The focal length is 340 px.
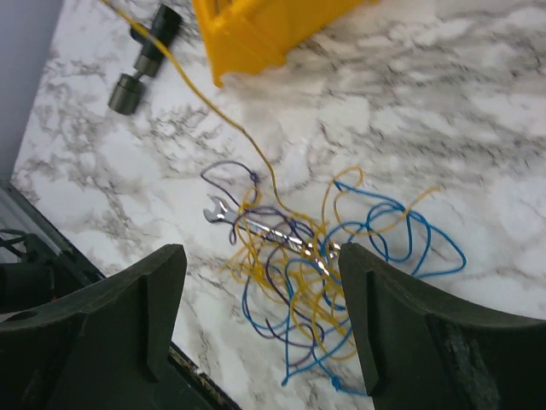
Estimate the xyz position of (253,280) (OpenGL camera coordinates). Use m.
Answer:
(-0.019, -0.064, -0.290)

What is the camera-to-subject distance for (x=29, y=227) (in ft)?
1.682

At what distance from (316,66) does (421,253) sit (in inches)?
6.71

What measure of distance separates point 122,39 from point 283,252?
36.3 cm

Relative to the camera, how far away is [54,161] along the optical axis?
494 mm

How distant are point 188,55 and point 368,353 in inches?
13.88

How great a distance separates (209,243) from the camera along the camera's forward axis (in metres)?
0.320

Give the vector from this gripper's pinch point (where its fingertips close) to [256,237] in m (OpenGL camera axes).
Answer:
(-0.010, -0.007, -0.142)

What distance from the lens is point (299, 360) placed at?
260 millimetres

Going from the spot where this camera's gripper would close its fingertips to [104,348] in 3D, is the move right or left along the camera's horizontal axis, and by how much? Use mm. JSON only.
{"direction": "left", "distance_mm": 35}

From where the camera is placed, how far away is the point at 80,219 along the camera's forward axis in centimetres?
44.2

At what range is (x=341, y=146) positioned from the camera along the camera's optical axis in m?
0.260

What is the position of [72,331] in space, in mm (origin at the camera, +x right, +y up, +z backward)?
(-41, -25, -67)

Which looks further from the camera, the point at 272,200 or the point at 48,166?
the point at 48,166

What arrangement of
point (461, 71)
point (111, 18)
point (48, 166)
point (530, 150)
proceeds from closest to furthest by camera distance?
point (530, 150)
point (461, 71)
point (111, 18)
point (48, 166)

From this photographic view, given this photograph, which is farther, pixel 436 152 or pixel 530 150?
pixel 436 152

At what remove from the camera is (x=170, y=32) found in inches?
14.44

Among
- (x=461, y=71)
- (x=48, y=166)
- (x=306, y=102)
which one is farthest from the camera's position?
(x=48, y=166)

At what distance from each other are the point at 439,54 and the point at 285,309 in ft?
0.720

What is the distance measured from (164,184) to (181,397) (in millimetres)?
214

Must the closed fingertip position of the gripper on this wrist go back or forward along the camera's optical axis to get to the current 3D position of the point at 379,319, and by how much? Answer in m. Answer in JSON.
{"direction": "back", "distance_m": 0.052}

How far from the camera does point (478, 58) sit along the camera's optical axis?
0.216 m

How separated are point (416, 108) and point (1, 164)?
70.3 cm

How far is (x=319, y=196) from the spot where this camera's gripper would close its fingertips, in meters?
0.126

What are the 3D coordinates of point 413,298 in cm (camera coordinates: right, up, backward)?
(3.4, -2.3, -8.3)

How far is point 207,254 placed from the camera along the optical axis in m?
0.320
